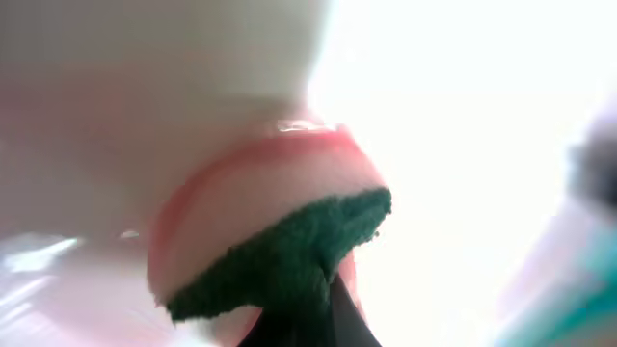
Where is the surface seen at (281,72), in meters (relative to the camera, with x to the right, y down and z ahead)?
(-0.006, -0.021, 0.066)

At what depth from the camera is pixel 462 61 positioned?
7.5cm

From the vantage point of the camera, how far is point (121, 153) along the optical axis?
0.066 m

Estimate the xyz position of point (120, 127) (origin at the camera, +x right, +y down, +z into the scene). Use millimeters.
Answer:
(-38, -9, 63)

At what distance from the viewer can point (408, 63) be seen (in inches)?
2.81

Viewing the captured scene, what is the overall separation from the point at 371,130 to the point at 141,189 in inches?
2.22

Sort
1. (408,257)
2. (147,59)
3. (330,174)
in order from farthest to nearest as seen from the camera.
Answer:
(408,257) > (330,174) > (147,59)

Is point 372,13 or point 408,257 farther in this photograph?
point 408,257

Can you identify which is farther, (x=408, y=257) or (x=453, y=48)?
(x=408, y=257)

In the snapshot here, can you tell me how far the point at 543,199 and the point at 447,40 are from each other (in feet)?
0.266

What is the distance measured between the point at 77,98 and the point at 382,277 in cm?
9.9

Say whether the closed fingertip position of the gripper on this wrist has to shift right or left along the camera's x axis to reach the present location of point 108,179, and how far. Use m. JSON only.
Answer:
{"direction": "left", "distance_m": 0.043}

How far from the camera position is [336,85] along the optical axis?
0.071 metres

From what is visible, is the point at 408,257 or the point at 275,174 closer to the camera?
the point at 275,174

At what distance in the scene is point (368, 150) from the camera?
8.1cm

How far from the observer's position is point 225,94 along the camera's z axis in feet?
0.215

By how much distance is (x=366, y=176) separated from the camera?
0.083 m

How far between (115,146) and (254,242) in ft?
0.120

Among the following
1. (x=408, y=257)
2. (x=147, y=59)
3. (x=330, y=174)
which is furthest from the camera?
(x=408, y=257)

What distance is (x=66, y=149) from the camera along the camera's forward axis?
2.43 inches

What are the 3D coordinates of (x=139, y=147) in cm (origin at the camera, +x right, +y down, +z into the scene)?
(-3.6, -0.6, 6.6)

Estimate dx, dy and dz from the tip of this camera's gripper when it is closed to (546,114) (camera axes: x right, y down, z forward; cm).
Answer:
(7.4, -5.2, 0.1)

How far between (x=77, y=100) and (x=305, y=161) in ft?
0.156

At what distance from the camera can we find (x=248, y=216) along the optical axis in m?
0.075

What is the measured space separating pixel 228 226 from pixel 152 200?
18 mm

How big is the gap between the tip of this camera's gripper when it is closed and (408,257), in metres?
0.037
